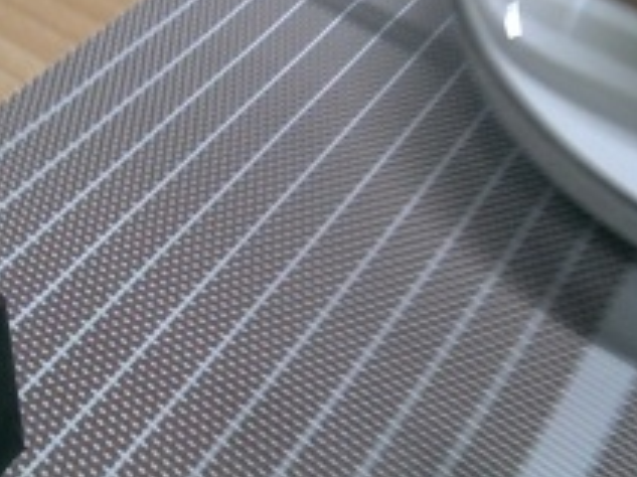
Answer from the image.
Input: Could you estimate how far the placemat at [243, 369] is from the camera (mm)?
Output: approximately 135 mm
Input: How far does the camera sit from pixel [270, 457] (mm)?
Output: approximately 125 mm
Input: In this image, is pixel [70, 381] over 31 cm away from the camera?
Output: no
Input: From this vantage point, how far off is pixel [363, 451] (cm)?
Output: approximately 12.8 cm
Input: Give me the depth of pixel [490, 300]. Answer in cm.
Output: approximately 14.9 cm
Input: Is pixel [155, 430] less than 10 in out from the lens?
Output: yes
